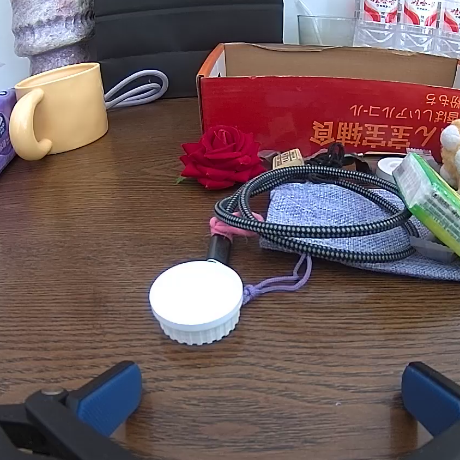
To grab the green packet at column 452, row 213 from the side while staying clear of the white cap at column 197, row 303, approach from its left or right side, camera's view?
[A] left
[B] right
[B] right
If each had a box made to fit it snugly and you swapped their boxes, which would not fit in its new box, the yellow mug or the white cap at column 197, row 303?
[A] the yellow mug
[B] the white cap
[A] the yellow mug
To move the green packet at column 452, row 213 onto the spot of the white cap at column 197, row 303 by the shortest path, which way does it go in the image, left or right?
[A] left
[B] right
[A] left
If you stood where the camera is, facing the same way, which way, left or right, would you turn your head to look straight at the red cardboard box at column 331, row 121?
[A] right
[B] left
[A] right
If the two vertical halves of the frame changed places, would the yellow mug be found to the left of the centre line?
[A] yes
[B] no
[B] no
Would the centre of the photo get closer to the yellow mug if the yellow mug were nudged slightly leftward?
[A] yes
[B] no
[B] no
